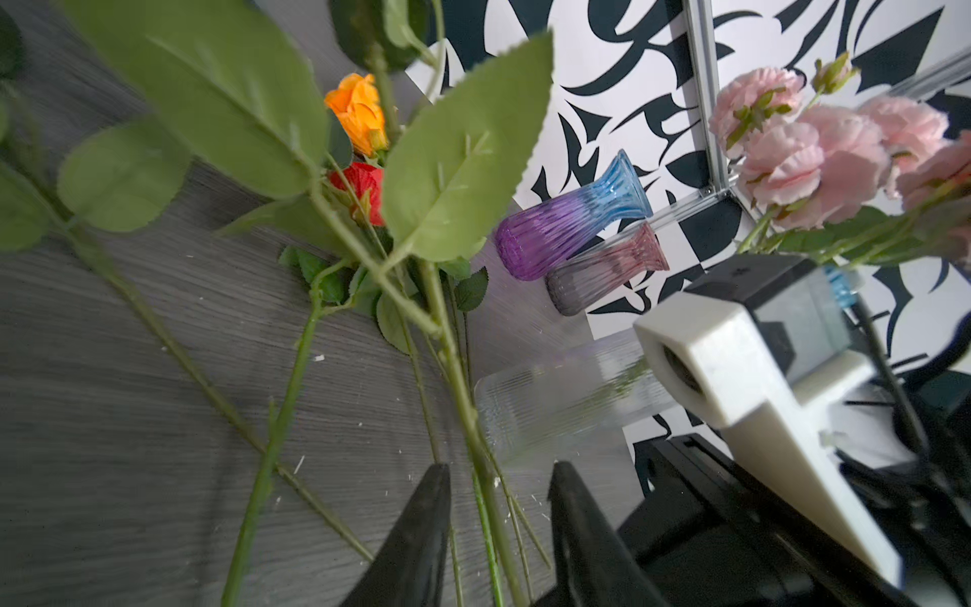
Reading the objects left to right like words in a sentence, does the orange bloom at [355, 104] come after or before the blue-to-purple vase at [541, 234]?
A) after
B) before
B
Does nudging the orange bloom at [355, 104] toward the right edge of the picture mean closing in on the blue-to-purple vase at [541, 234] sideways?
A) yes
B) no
A
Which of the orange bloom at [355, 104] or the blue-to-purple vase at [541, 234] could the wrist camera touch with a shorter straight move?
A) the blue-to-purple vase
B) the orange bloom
B
